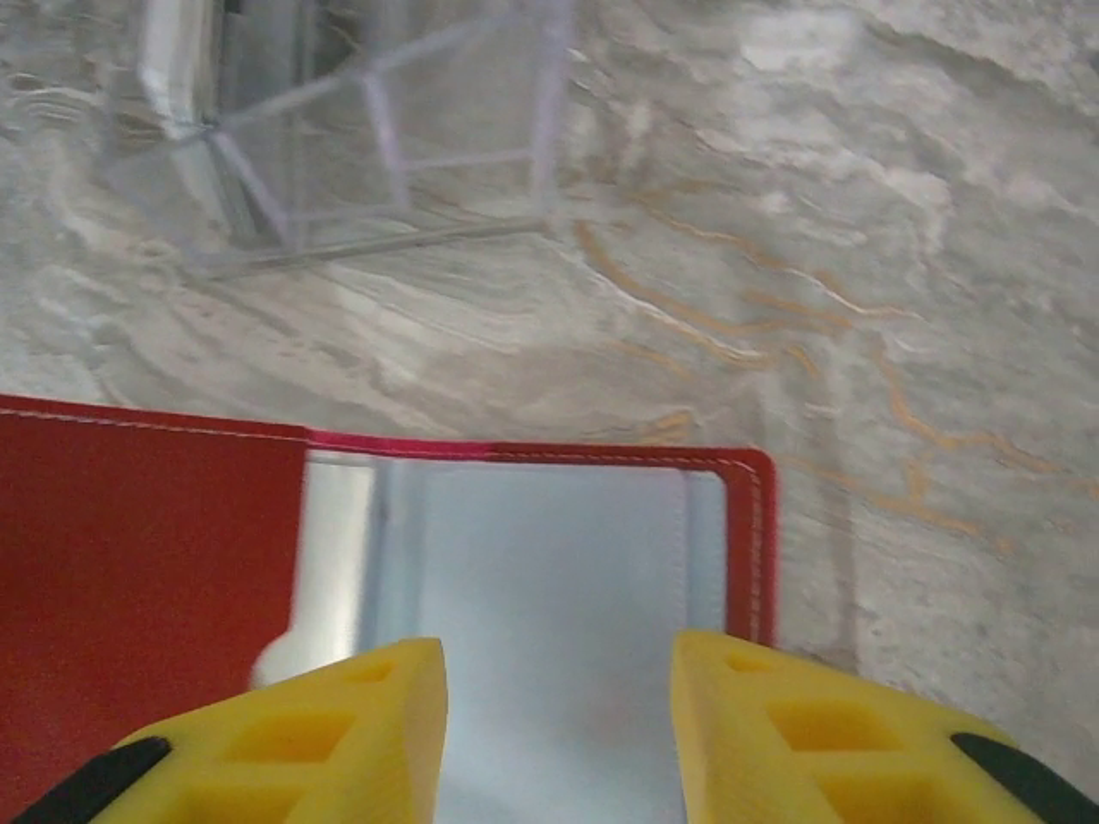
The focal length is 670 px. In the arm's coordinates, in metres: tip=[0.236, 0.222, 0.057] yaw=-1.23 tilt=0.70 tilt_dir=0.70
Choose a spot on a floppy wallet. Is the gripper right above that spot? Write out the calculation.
Floppy wallet: pixel (555, 610)
Going straight down, the gripper lands at: (618, 632)
Error right in the image ~ -0.013 m
Error up in the image ~ 0.003 m
Image right, in the arm's axes = (cos(yaw), sin(yaw)) = (cos(-1.23), sin(-1.23)) = (0.334, -0.942)
Image up, in the arm's axes = (-sin(yaw), cos(yaw)) = (0.942, 0.334)
Move = error right * image right + error up * image up = -0.013 * (0.334, -0.942) + 0.003 * (0.942, 0.334) = (-0.002, 0.013) m
Goal = tip + move = (0.236, 0.222) + (-0.002, 0.013) = (0.234, 0.235) m
Length of the move = sqrt((-0.002)**2 + 0.013**2) = 0.013 m
Lined up (within 0.02 m)? 0.013 < 0.02, so yes
